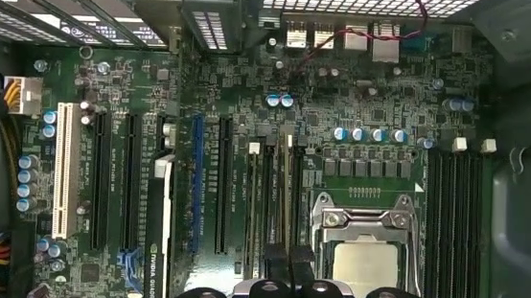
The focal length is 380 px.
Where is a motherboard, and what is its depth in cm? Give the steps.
Pixel: (360, 101)
Endpoints: (23, 194), (481, 161)
Size in the image = sqrt((481 - 23)^2 + (194 - 161)^2) = 459 px
Physical size: about 30.5 cm
Depth = focal length * physical size / size in the image = 380 * 30.5 / 459 = 25.3 cm
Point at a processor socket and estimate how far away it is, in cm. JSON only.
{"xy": [360, 254], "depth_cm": 25.1}
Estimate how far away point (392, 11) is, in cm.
21.9
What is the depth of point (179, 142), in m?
0.186
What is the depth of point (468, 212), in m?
0.261
